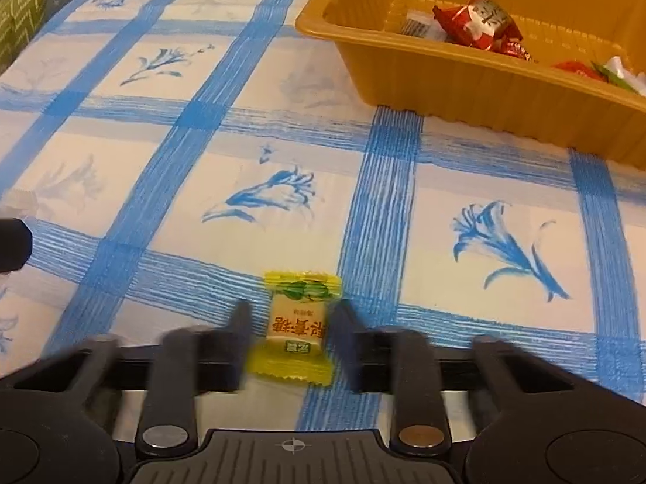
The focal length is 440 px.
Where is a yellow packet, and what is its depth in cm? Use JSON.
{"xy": [292, 353], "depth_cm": 13.9}
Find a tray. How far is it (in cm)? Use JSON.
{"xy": [574, 8], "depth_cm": 28.7}
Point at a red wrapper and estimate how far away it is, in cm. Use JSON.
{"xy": [480, 24], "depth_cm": 24.1}
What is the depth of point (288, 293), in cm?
14.9
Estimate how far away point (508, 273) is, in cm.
17.7
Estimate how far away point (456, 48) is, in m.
0.18
